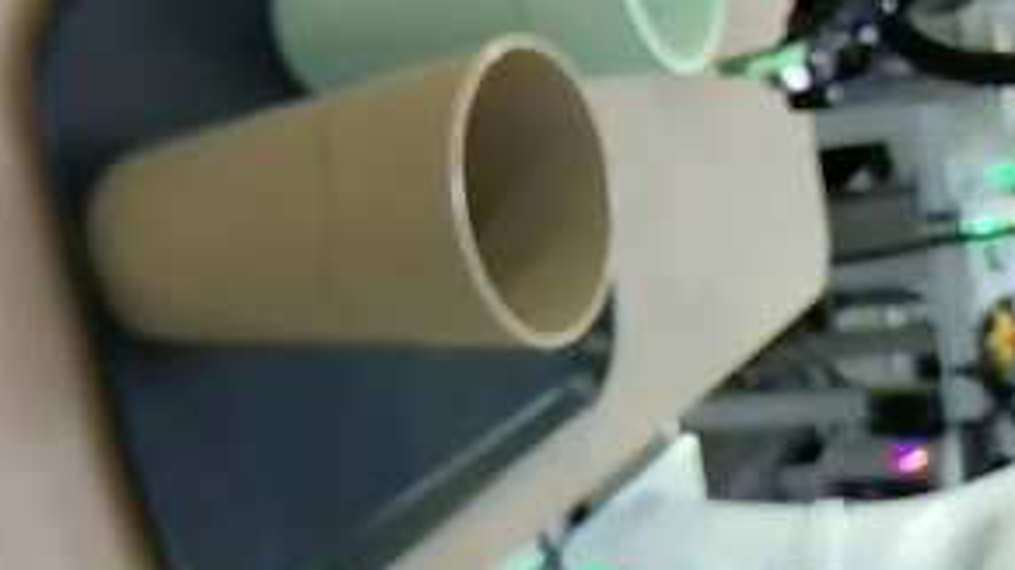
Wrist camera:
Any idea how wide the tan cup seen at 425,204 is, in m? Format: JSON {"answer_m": 0.072}
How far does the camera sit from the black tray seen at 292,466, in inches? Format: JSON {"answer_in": 18.9}
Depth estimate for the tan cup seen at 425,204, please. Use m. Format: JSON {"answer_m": 0.314}
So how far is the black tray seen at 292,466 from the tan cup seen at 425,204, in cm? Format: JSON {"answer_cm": 19.9}
